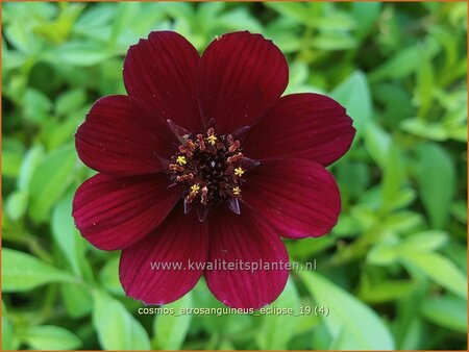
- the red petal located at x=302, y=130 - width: 1.0 cm
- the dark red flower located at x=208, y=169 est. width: 4.3 cm
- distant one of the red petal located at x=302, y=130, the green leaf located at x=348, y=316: the green leaf
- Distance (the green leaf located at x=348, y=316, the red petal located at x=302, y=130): 5.6 cm
